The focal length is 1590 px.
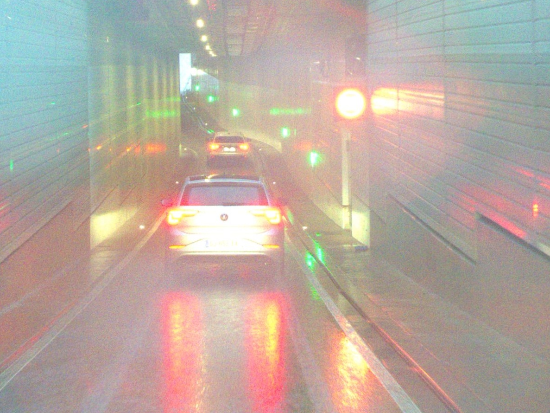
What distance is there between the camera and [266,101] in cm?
2123

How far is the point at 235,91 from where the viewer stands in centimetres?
2113

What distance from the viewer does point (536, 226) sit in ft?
43.7

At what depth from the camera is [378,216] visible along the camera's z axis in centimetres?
2862

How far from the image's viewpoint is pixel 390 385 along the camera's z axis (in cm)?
1192

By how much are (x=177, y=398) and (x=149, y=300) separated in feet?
4.41

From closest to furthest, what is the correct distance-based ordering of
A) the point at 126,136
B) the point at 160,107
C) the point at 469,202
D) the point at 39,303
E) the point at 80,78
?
the point at 469,202, the point at 39,303, the point at 80,78, the point at 126,136, the point at 160,107

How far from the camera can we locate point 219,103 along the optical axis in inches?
835

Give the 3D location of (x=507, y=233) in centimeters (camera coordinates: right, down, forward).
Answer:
(219, 25, 1499)

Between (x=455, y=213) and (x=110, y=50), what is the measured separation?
12.7m

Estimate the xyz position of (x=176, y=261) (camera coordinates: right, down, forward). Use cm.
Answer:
(-131, 73, 2125)

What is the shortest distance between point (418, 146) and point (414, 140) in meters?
0.55

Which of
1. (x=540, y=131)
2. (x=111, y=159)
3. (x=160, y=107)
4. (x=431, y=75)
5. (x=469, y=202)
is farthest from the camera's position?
(x=160, y=107)

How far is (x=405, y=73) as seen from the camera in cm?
2361

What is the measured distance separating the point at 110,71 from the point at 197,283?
921 centimetres

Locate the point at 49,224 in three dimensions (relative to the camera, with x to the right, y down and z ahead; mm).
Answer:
(-2815, 224, 19792)

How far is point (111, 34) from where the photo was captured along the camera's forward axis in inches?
1167

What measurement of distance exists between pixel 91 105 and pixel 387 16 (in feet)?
16.4

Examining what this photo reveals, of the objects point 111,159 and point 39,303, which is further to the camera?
point 111,159

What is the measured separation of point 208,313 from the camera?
21.2 meters

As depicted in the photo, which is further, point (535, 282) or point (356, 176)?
point (356, 176)

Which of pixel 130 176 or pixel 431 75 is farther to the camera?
pixel 130 176

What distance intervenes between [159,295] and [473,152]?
5.97 m
